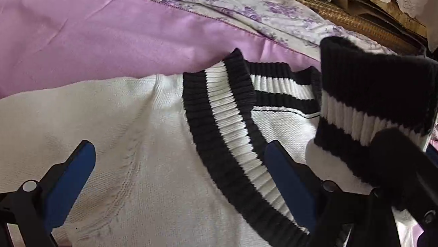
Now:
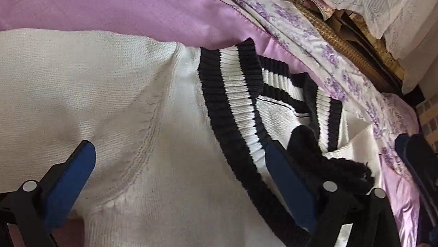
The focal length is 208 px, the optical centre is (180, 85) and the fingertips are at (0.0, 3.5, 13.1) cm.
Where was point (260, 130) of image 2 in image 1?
[258, 144]
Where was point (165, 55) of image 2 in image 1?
[147, 89]
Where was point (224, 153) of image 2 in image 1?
[212, 177]
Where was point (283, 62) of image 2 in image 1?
[281, 62]
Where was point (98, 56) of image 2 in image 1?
[84, 104]
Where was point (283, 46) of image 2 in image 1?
[281, 45]
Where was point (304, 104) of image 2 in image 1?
[315, 102]
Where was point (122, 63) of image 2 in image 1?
[106, 106]
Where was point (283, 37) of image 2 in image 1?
[280, 35]
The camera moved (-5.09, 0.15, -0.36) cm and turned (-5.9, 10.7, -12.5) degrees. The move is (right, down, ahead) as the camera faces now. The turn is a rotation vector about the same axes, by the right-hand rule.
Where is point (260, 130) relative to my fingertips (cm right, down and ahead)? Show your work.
In image 1: (258, 144)
Lens distortion: small
Corrected for the turn = (258, 144) rotated by (5.9, -10.7, 12.5) degrees = (204, 130)
Parallax in x = 204 - 260 = -56 px
Pixels from centre = 204 - 180 = 24 px
Depth = (focal length × move right - pixels from centre × move ahead) / parallax = (208 × (-5.09) - 24 × (-0.36)) / (-56) = (-1058.72 - (-8.64)) / (-56) = -1050.08 / (-56) = 18.8 cm
Right of the camera ≈ 7.8 cm
Down from the camera ≈ 4.3 cm
From the fingertips = (right, down, depth) - fingertips = (7.8, 4.3, 18.8) - (0.0, 3.5, 13.1) = (7.8, 0.8, 5.7) cm
Between the fingers? no
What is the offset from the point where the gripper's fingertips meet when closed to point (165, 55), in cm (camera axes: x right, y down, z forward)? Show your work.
In image 1: (147, 89)
Lens distortion: small
Corrected for the turn = (147, 89) rotated by (5.9, -10.7, 12.5) degrees = (108, 55)
Parallax in x = 108 - 165 = -57 px
Pixels from centre = 108 - 180 = -72 px
Depth = (focal length × move right - pixels from centre × move ahead) / parallax = (208 × (-5.09) - (-72) × (-0.36)) / (-57) = (-1058.72 - 25.92) / (-57) = -1084.64 / (-57) = 19.0 cm
Right of the camera = (x - centre x) × depth / focal length = (165 - 180) × 19.0 / 208 = -1.4 cm
Down from the camera = (y - centre y) × depth / focal length = (55 - 85) × 19.0 / 208 = -2.7 cm
From the fingertips = (right, down, depth) - fingertips = (-1.4, -2.7, 19.0) - (0.0, 3.5, 13.1) = (-1.4, -6.2, 5.9) cm
Between the fingers? no
